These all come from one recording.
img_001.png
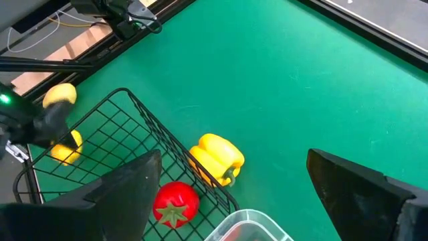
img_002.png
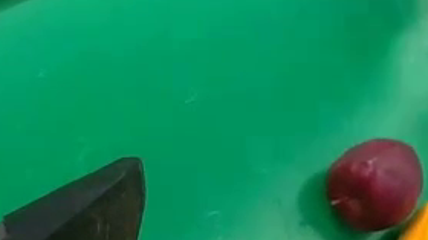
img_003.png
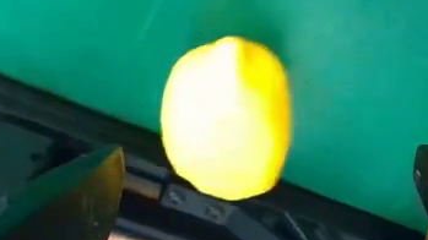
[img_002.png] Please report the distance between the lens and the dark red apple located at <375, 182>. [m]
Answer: It's roughly 0.337 meters from the lens.
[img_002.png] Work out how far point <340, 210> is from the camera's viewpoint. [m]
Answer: I'd say 0.363 meters.
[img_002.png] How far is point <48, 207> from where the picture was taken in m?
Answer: The camera is 0.084 meters from point <48, 207>.
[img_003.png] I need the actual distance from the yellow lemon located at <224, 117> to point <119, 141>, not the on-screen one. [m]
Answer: My estimate is 0.083 meters.
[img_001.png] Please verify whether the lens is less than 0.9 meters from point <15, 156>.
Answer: Yes.
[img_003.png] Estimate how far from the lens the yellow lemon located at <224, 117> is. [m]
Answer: Roughly 0.129 meters.
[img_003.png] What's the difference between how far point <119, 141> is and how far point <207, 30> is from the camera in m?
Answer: About 0.032 meters further away.
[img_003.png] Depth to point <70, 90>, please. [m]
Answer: About 0.197 meters.
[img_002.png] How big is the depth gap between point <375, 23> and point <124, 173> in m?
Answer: 0.401 meters behind.
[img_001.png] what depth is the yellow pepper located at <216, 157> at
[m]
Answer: It's 0.330 meters away.
